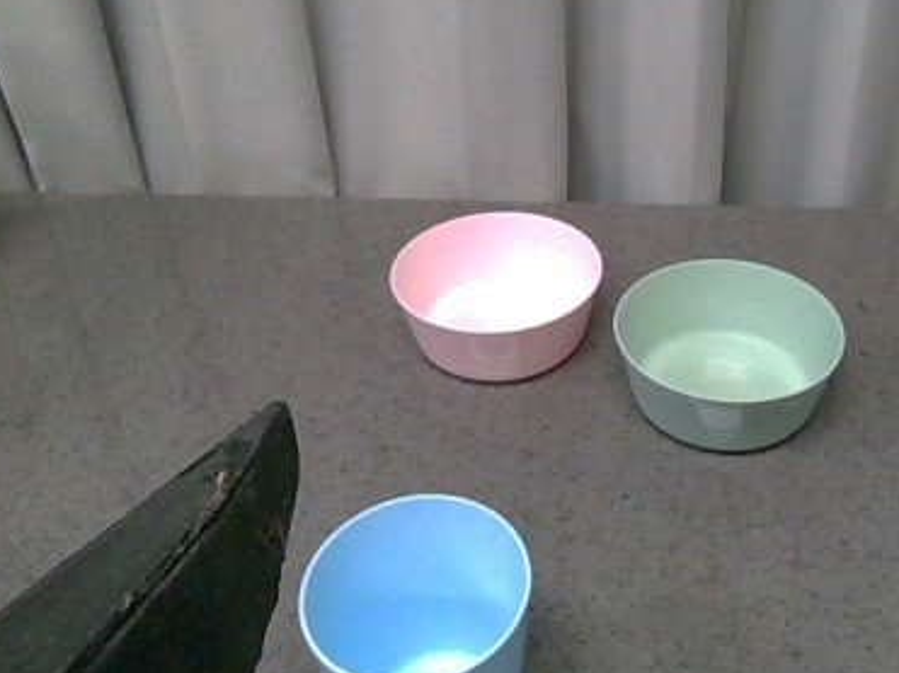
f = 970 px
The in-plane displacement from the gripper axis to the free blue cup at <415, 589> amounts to 3.0 inches left and 9.5 inches down.
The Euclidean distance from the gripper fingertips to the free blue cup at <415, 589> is 12.1 inches.
